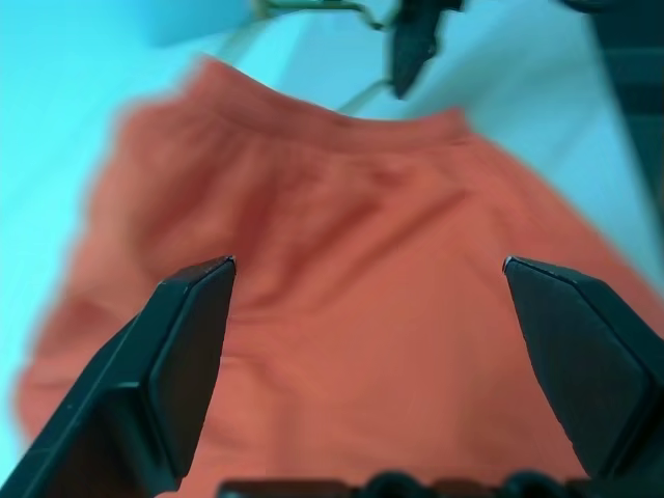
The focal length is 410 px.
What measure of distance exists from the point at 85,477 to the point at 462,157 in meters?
0.329

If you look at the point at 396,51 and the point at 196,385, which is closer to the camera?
the point at 196,385

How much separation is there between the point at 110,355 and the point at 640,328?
0.088m

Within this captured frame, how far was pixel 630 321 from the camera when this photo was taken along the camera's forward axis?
70mm

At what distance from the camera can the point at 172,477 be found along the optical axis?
0.069m

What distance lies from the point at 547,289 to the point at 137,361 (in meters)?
0.081

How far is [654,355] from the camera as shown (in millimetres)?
63

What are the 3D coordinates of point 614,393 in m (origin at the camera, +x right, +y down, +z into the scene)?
(0.046, 0.024, 0.066)

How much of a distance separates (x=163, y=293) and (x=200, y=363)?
0.049 ft

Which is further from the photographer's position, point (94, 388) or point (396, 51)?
point (396, 51)

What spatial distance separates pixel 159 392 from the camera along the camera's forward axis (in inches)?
2.41

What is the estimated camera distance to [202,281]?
0.262ft

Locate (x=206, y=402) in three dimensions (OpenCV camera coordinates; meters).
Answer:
(-0.025, 0.030, 0.080)

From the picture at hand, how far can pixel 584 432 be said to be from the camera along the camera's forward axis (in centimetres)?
7.4

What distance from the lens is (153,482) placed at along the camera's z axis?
67 millimetres

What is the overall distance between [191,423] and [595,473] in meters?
0.072

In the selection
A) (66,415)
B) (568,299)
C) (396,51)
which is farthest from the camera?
(396,51)

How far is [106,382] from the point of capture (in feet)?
0.194

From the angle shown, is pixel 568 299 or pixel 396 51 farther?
pixel 396 51

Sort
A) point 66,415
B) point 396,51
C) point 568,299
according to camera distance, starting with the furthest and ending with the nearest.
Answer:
point 396,51
point 568,299
point 66,415

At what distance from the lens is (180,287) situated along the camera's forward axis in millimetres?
77

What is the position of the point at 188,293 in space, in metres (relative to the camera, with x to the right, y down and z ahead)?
(-0.027, 0.008, 0.075)
